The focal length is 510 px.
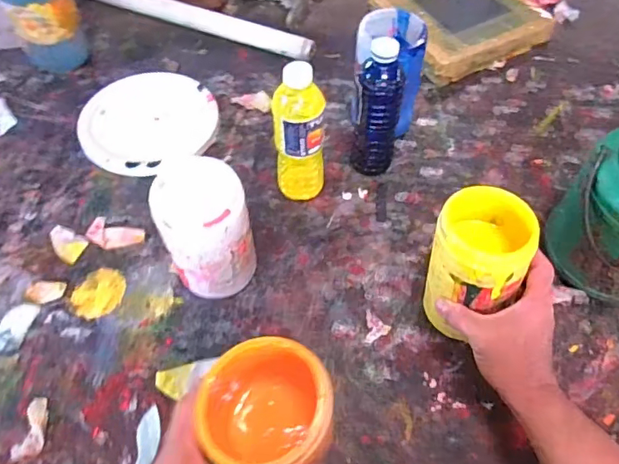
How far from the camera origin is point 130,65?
866mm

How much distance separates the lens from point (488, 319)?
48.9cm

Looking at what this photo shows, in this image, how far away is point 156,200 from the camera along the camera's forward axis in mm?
529

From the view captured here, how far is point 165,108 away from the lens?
802mm

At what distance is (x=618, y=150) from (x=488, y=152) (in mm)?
257

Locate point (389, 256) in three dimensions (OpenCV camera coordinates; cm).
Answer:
(10.8, 3.1, 67.0)

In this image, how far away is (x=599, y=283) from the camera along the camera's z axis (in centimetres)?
58.7

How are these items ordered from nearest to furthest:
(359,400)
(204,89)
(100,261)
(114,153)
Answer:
(359,400) < (100,261) < (114,153) < (204,89)

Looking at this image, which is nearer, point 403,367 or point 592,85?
point 403,367

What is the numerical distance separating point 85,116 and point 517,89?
0.69 m

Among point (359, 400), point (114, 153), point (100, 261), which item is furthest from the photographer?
point (114, 153)

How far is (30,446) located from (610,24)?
3.650ft

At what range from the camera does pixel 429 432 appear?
55.4cm

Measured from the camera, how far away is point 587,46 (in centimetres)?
89.5

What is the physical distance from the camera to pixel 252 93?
2.703 feet

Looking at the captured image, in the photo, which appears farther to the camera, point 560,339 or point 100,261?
point 100,261

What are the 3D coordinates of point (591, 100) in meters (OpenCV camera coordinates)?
(0.471, -0.220, 0.815)

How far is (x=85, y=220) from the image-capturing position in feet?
2.32

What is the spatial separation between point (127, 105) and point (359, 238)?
0.42m

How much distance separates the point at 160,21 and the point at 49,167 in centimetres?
33.1

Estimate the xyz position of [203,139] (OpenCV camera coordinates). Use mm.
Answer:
(-155, -138, 776)

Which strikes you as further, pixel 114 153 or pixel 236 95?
pixel 236 95

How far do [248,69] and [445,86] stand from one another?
0.33m
